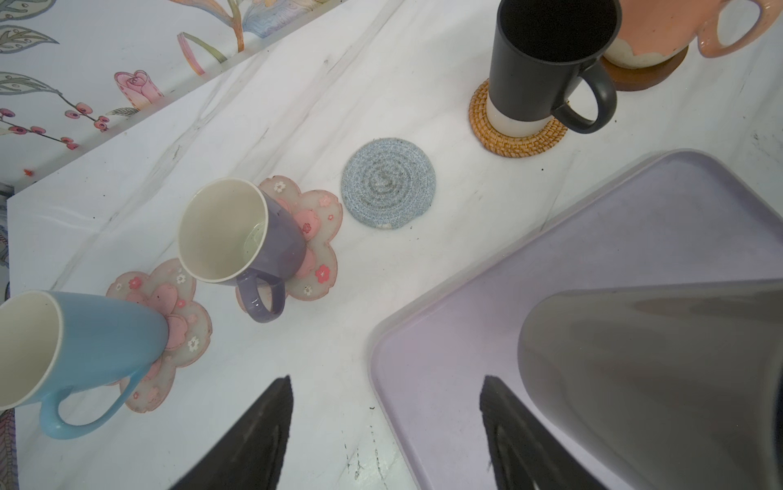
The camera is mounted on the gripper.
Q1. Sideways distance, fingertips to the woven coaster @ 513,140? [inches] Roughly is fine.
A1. Approximately 5 in right.

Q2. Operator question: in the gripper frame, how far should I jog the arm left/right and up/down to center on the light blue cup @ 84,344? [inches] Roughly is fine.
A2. Shift 10 in left and 3 in down.

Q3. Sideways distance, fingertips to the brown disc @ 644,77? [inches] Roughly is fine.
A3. Approximately 11 in right.

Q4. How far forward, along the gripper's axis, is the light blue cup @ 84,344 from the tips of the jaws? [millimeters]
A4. 102 mm.

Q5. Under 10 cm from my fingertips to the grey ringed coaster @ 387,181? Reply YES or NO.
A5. NO

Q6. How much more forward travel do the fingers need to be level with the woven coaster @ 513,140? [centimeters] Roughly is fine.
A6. Looks like 25 cm.

